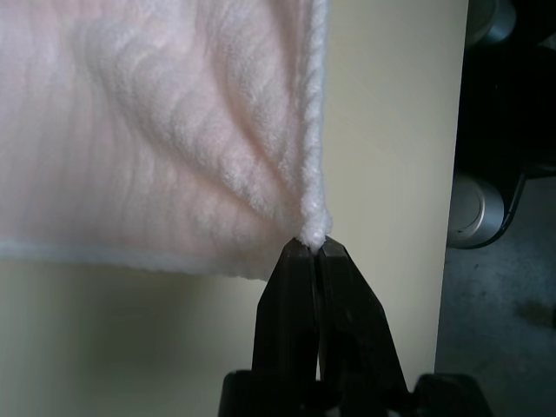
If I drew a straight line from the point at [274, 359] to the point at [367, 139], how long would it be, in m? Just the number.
0.183

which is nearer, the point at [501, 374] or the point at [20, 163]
point at [20, 163]

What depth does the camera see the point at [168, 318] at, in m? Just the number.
0.189

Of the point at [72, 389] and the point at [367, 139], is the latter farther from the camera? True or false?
true

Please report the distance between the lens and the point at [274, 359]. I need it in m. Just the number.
0.069

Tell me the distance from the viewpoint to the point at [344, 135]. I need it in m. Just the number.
0.220

